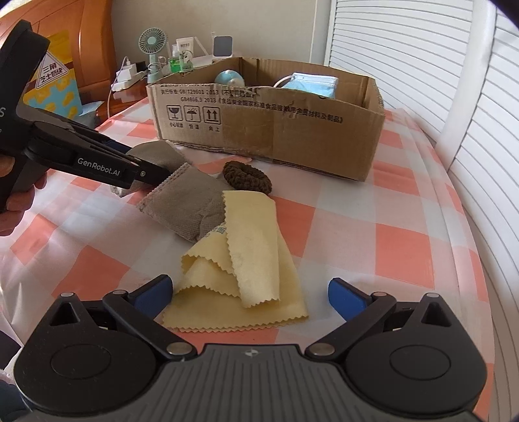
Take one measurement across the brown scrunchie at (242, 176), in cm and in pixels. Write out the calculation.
Real size ≈ 4.4 cm
Opposite edges: (222, 170), (271, 187)
Size in the image = sqrt((271 - 222)^2 + (187 - 170)^2) = 52 px
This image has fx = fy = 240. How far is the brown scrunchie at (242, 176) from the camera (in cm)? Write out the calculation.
Distance from the camera = focal length * real size / size in the image = 240 * 4.4 / 52 = 20.3 cm
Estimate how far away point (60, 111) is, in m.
0.518
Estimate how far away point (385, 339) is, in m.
0.055
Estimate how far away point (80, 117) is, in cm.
59.4
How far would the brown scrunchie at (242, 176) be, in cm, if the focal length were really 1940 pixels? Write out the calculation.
Distance from the camera = focal length * real size / size in the image = 1940 * 4.4 / 52 = 164.2 cm
